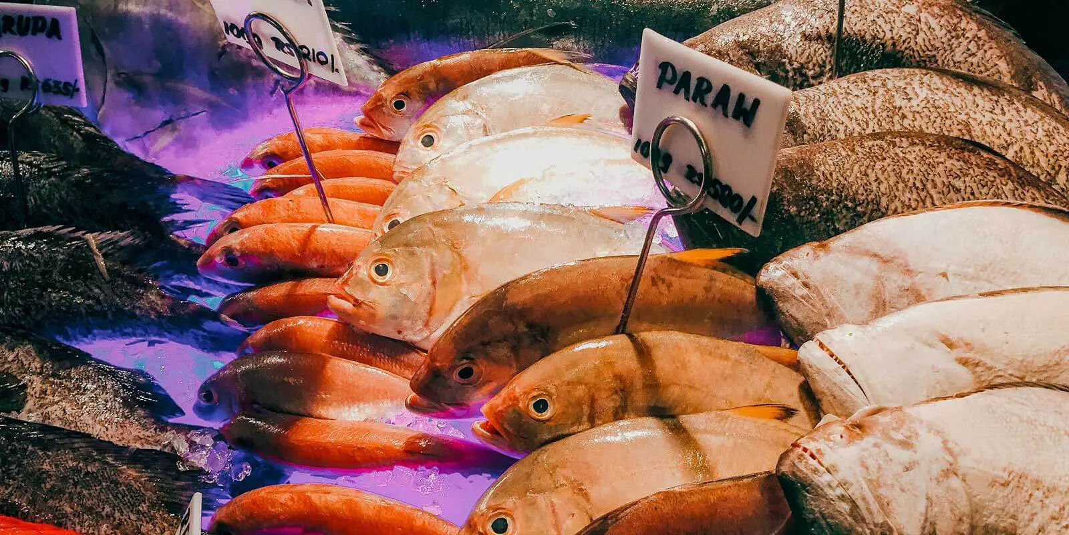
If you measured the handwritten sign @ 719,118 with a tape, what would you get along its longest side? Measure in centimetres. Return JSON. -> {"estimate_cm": 13.1}
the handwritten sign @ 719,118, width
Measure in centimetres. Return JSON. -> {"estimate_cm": 8.9}
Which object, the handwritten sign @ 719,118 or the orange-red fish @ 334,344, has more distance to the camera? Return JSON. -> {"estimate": "orange-red fish"}
